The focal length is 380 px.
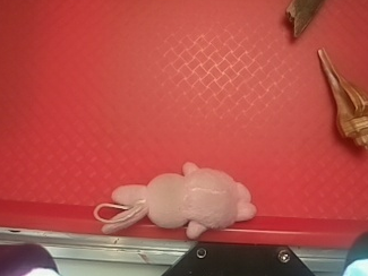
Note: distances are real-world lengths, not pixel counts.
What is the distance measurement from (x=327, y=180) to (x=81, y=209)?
190 mm

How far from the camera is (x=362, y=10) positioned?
0.948ft

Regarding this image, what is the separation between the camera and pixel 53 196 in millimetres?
294

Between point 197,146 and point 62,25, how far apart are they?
148 mm

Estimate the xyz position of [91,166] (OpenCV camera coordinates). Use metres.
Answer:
(-0.072, 0.023, 0.293)

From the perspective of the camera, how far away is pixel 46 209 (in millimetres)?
288

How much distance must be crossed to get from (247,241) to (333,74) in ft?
0.46

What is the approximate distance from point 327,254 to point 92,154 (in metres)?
0.19

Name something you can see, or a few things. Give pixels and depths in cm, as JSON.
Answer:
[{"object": "pink plush toy", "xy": [186, 198], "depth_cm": 25.2}, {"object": "shell", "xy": [351, 103], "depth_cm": 26.5}, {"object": "red tray", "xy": [75, 54], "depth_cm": 30.0}]

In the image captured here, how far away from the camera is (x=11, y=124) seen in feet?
0.98

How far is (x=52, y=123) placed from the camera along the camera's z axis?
11.69 inches

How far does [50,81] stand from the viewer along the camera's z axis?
30.0 cm

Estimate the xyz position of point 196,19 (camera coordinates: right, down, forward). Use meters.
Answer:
(0.010, -0.095, 0.296)

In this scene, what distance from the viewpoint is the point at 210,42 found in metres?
0.29

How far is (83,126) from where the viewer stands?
0.29m
